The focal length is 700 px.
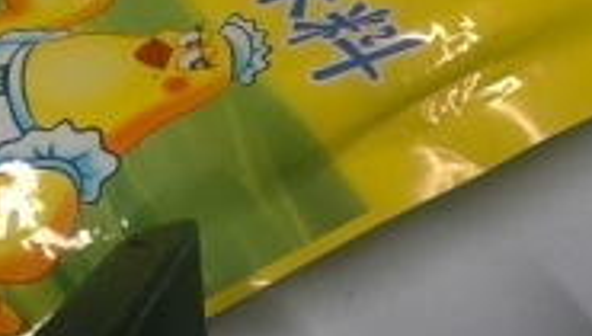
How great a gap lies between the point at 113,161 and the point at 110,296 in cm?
4.4

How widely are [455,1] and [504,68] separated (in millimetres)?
16

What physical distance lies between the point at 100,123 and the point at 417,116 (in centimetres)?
5.2

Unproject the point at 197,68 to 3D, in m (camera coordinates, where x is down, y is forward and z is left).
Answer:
(-0.017, 0.122, 0.016)

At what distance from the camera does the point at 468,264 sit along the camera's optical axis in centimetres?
11.5

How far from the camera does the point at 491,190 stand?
0.122 meters

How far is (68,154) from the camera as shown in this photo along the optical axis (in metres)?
0.115

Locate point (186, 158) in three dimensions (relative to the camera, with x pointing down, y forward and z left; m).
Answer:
(-0.001, 0.113, 0.017)

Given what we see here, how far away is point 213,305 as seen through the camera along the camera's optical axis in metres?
0.111

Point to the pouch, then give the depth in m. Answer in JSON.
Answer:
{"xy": [164, 23], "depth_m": 0.129}

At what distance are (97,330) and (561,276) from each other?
7.7 cm

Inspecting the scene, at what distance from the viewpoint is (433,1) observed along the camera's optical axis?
5.01 inches

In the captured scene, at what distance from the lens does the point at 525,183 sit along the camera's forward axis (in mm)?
121

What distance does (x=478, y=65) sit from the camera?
0.398 feet

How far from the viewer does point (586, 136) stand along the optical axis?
0.125 m
